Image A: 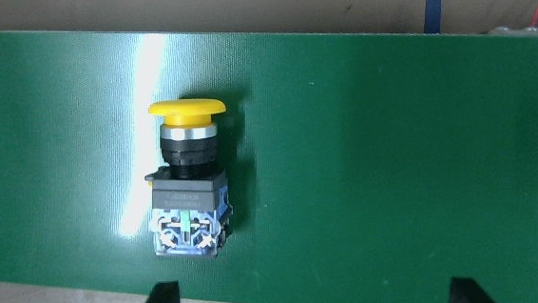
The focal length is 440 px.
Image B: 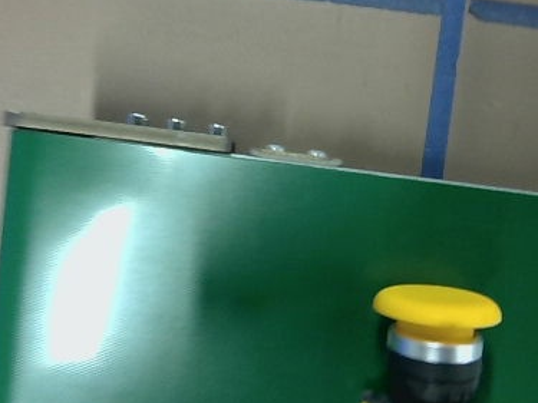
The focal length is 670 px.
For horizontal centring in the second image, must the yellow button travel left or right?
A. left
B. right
A. left
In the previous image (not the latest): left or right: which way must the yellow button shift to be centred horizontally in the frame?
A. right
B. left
A. right
